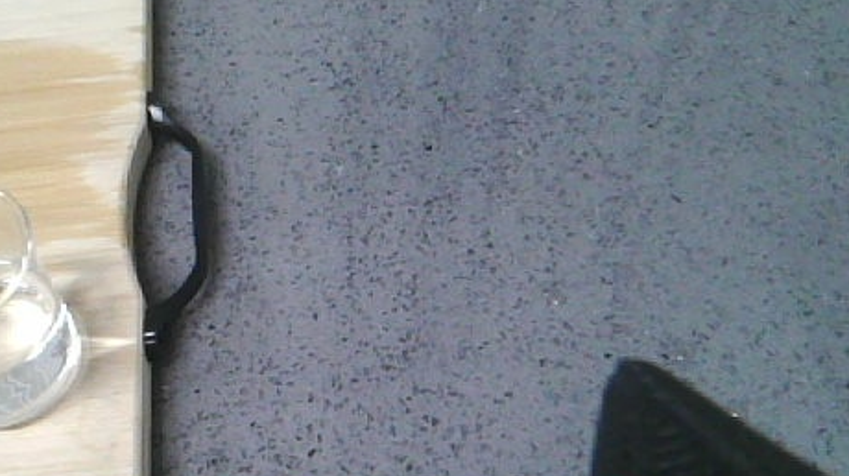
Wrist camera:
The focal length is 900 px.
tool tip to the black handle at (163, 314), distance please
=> Approximately 180 millimetres.
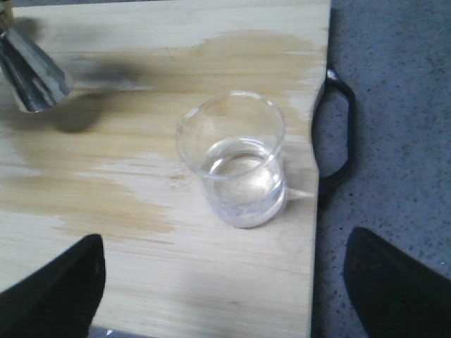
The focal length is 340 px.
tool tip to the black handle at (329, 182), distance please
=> Approximately 105 millimetres.
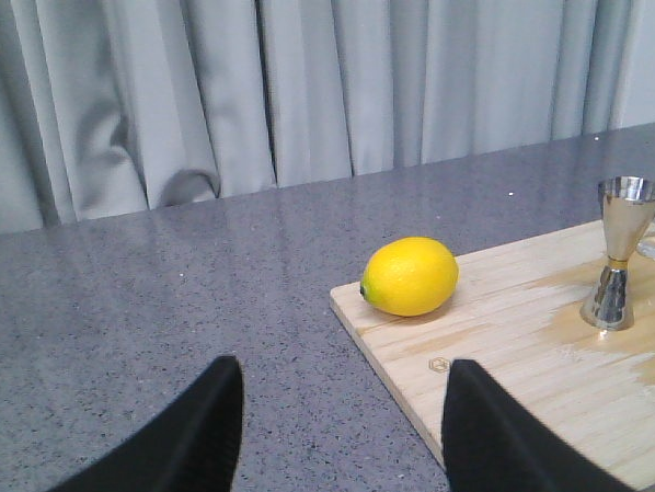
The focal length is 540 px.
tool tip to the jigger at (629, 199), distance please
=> Approximately 345 millimetres.
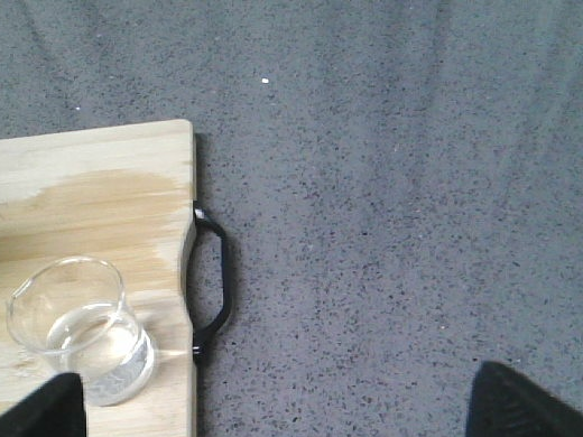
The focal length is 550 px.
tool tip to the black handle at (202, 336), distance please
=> Approximately 180 millimetres.
